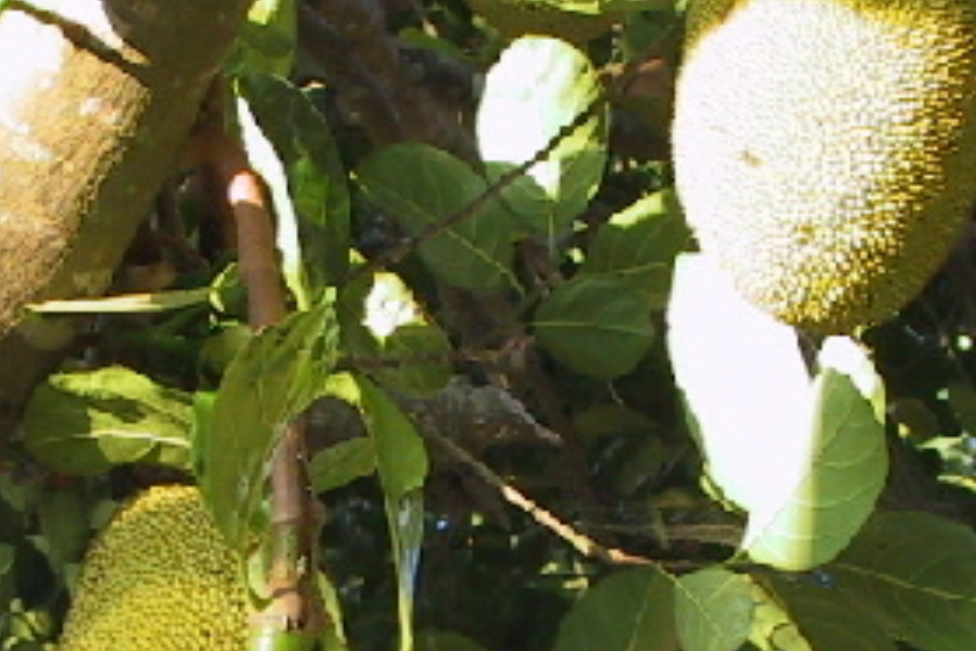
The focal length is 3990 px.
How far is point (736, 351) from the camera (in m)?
2.824
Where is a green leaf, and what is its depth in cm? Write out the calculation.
Position in the image: (778, 421)
Edge pixels: (687, 257), (844, 544)
Size in pixels = √((844 − 687)² + (544 − 257)²) = 327 px
Physical size ≈ 23.2 cm
Depth = focal length × physical size / size in pixels = 3990 × 23.2 / 327 = 283.1 cm
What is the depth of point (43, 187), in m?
3.150
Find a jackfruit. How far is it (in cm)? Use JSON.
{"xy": [848, 47], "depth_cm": 260.4}
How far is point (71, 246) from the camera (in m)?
3.175
